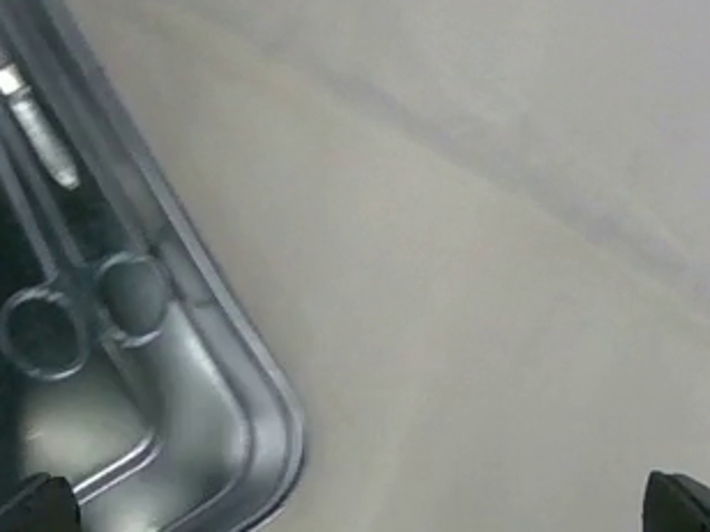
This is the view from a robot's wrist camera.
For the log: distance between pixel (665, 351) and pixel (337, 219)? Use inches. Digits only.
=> 5.9
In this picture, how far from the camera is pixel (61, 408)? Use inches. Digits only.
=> 13.0
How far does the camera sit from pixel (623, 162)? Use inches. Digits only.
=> 16.5
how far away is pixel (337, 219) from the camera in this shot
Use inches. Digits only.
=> 14.7
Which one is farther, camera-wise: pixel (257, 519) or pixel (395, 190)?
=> pixel (395, 190)
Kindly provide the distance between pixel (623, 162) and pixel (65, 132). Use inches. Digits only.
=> 8.8
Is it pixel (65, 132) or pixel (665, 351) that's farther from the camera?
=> pixel (665, 351)
